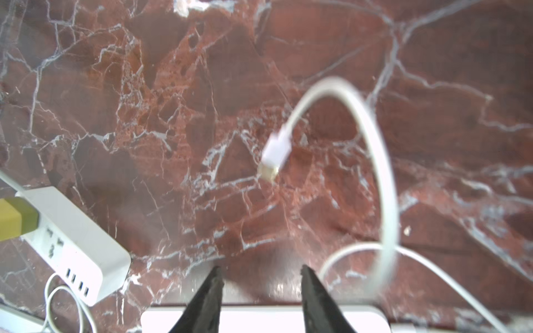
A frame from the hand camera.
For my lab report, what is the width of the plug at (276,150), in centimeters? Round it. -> roughly 2 cm
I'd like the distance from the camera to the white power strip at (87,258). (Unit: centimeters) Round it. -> roughly 19 cm
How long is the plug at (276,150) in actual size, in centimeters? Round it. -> roughly 4 cm
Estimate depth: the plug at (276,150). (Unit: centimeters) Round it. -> roughly 16 cm
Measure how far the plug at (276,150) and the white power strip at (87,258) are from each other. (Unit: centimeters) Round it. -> roughly 22 cm
